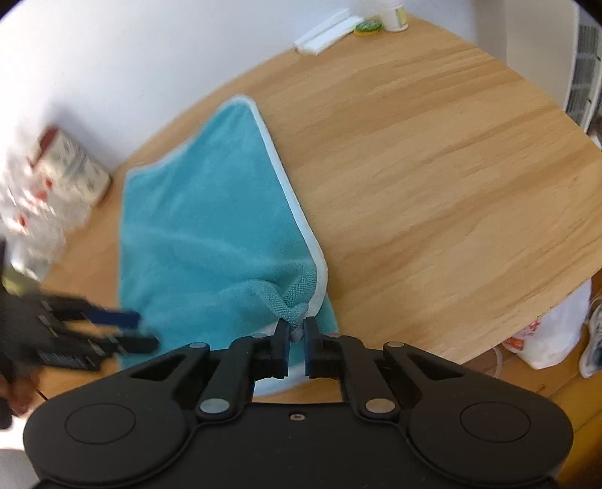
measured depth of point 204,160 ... 315 mm
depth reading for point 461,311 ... 151 mm
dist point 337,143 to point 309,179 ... 48 mm
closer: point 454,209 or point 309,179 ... point 454,209
